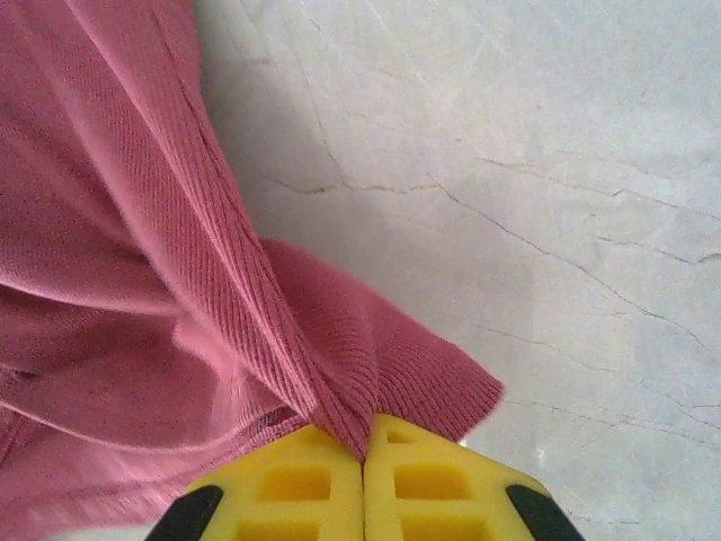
**Quick sanity check: the spot at pixel x=361, y=62 more than 39cm out from the camera?**
No.

**Of the spot at pixel x=47, y=339 and the spot at pixel x=647, y=348, which lies nearer to the camera?**
The spot at pixel x=647, y=348.

**What distance separates the spot at pixel x=428, y=60 from the camera? Answer in centimetres.**
~16cm.

**How far away from the viewer does the spot at pixel x=690, y=463 sit? Answer in centimetres.**
~16cm.

**Find the distance between the spot at pixel x=655, y=352 and the camera. Answer in centimetres.**
~15cm.

**If I'm looking through this camera, how far away is the spot at pixel x=682, y=49? Answer in centimetres.**
~14cm.

